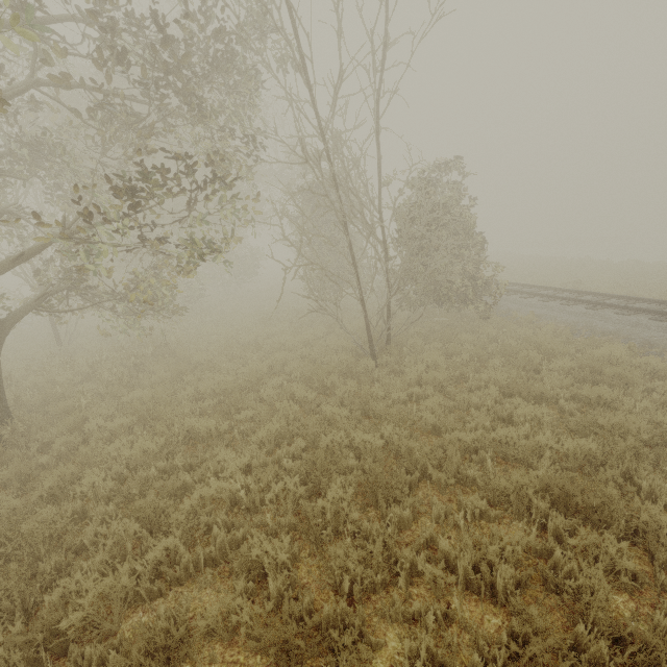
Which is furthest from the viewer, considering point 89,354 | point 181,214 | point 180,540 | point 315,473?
point 181,214

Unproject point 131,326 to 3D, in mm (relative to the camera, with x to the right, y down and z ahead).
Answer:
(-6099, -205, 10086)

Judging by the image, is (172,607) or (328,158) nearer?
(172,607)

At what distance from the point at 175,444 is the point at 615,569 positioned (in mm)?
6633

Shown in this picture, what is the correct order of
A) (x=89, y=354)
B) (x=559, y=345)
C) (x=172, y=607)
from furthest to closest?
(x=89, y=354) → (x=559, y=345) → (x=172, y=607)

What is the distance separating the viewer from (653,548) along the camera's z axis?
3678 mm

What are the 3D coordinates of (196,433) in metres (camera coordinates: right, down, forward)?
(-2.79, 2.02, 6.78)

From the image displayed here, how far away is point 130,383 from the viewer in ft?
31.4

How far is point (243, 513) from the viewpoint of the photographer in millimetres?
4812

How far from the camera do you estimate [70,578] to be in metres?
3.80

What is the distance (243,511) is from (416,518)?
2.46 metres

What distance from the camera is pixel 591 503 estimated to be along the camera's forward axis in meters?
3.97

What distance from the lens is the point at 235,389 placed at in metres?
8.10

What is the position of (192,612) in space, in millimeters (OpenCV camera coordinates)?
(-1531, 3022, 3615)

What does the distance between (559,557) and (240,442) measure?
16.6 feet

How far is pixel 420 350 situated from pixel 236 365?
18.7 feet

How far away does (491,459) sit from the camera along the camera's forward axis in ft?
18.0

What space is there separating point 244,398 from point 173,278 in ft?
10.2

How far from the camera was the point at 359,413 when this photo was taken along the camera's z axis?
694 cm

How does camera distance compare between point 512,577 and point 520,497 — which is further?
point 520,497

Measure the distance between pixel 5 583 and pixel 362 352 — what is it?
8540mm

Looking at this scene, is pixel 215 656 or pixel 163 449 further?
pixel 163 449

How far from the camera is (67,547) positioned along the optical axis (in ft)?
14.2
